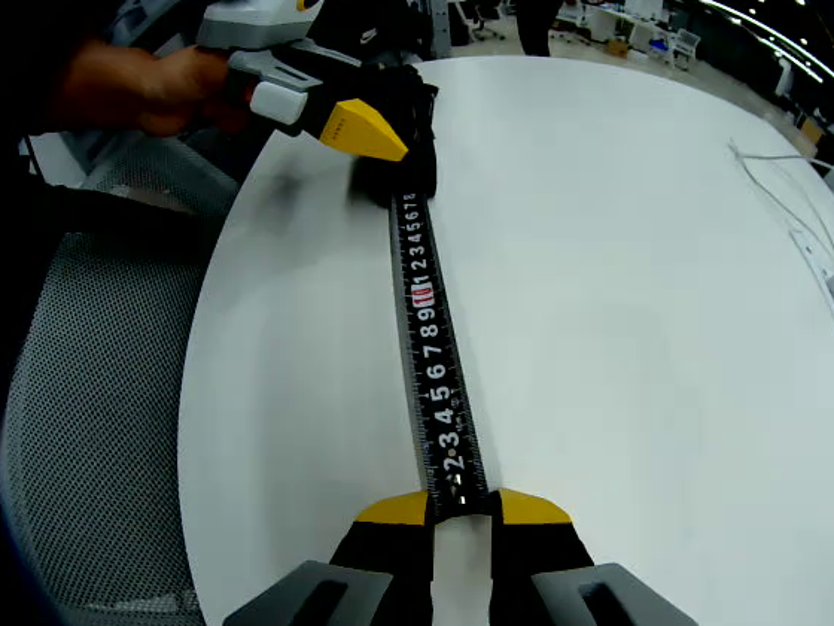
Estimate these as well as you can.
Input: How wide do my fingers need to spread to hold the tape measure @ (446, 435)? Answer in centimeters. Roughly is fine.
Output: Somewhere near 2 cm.
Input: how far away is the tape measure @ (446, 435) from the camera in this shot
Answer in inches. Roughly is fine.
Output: About 4 in.
